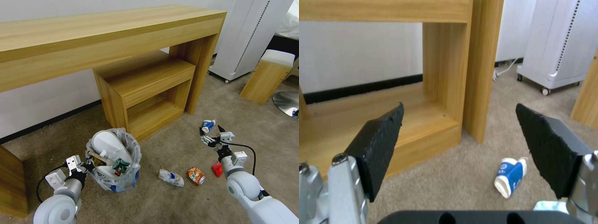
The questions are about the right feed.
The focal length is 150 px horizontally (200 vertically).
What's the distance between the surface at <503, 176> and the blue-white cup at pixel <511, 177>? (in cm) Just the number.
2.4
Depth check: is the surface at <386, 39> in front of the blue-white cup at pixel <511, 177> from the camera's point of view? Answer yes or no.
no
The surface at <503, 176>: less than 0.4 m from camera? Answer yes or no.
no
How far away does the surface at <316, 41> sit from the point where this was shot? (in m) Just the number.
0.805
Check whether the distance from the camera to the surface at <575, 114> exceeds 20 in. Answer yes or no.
yes
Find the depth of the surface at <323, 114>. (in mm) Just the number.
632
